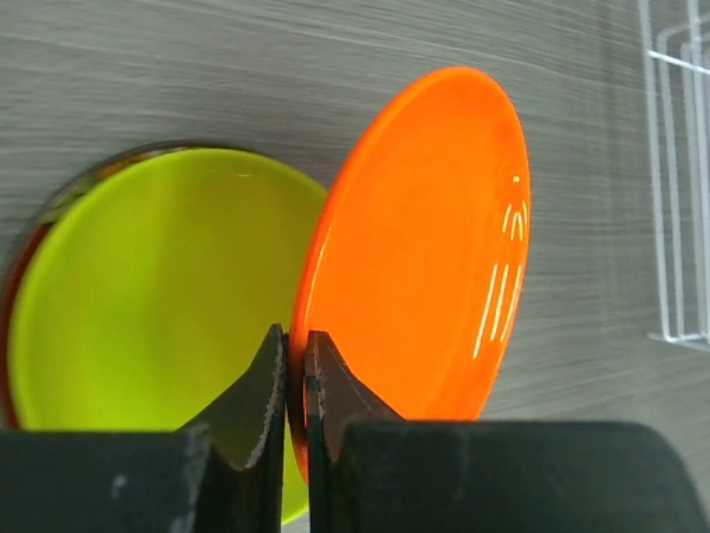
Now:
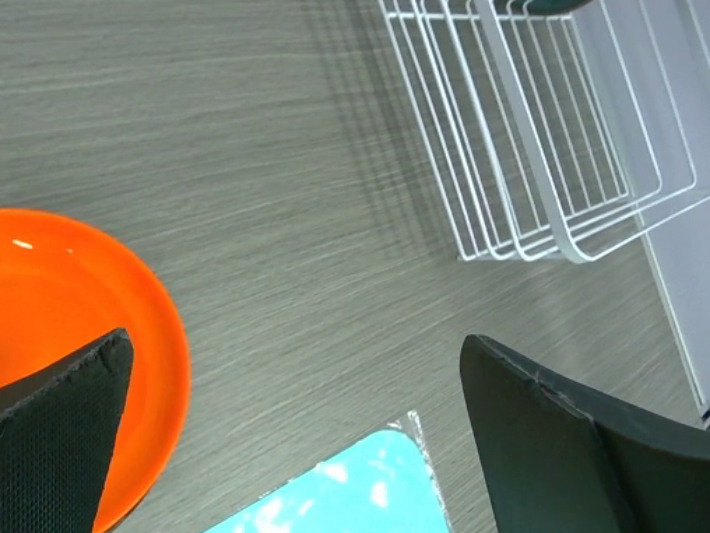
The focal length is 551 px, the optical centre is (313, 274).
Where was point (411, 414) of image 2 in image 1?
hidden
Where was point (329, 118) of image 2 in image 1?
[561, 144]
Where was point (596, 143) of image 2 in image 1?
out of view
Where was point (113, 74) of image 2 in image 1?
[378, 38]
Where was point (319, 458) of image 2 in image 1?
hidden
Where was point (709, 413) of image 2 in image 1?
out of view
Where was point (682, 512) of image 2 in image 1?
on the gripper
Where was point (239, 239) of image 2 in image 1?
hidden
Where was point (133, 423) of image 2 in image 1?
hidden
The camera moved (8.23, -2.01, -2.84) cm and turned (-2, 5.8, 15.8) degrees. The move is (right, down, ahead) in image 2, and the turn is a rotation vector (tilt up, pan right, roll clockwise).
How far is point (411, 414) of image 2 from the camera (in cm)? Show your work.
In image 1: hidden, so can't triangulate
Depth ≈ 37.9 cm
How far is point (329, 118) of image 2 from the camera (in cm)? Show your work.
In image 1: (561, 144)
Lens distortion: small
With the camera's turn undone = (561, 144) rotated by (2, -5.8, -15.8) degrees = (454, 75)
Parallax in x = 454 − 329 = 125 px
Pixels from centre = 454 − 313 = 141 px
Depth = (focal length × move right − pixels from centre × move ahead) ÷ parallax = (551 × 8.23 − 141 × (-2.84)) ÷ 125 = (4534.73 − (-400.44)) ÷ 125 = 4935.17 ÷ 125 = 39.5 cm
